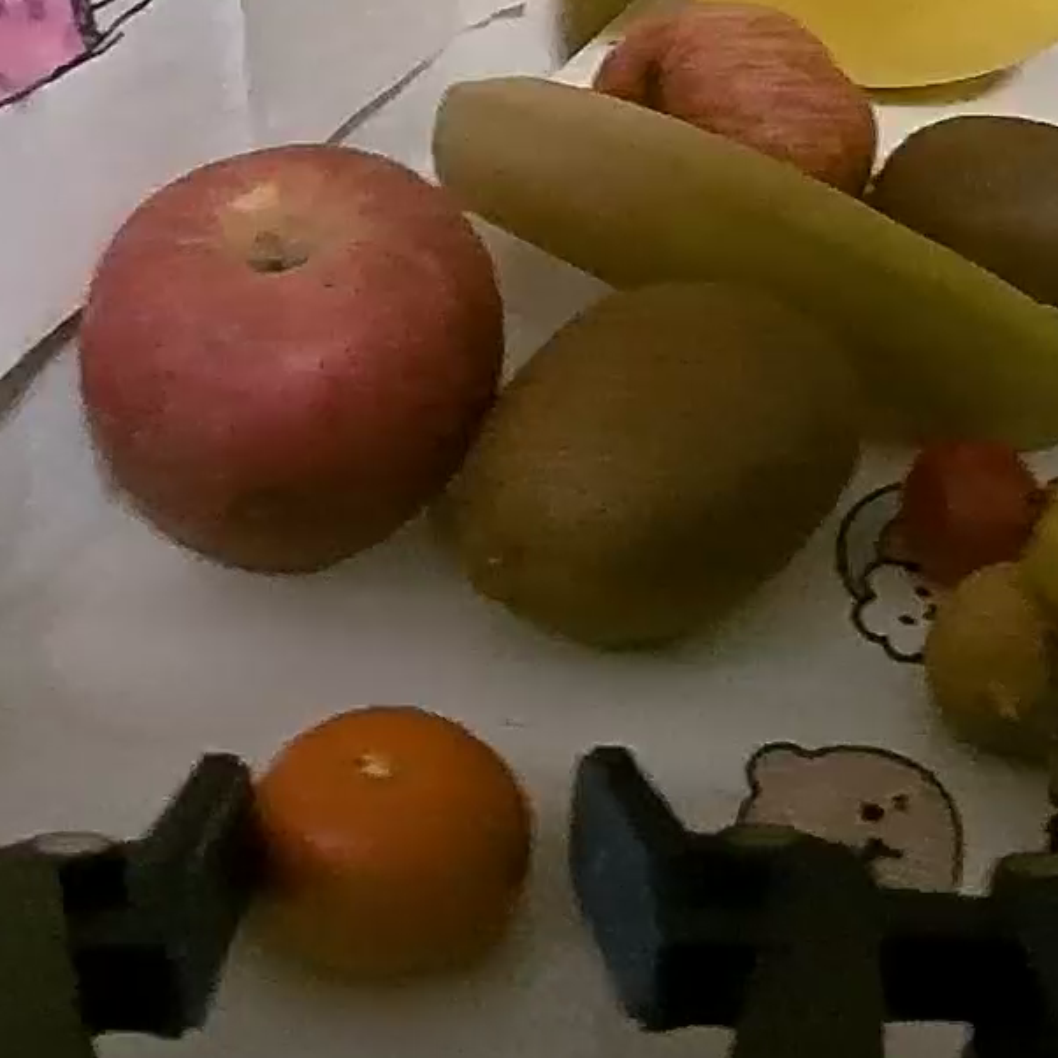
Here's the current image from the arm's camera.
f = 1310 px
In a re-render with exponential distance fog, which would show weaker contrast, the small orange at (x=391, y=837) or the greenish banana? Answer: the greenish banana
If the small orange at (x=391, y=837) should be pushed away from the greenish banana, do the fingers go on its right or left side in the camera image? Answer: right
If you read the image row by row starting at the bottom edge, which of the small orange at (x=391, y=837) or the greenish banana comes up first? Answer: the small orange
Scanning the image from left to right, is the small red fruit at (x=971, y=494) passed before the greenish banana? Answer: no
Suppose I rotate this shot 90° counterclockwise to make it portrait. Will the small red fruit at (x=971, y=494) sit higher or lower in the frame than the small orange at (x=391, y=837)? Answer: higher
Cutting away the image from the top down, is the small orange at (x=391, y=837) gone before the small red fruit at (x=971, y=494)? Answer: no
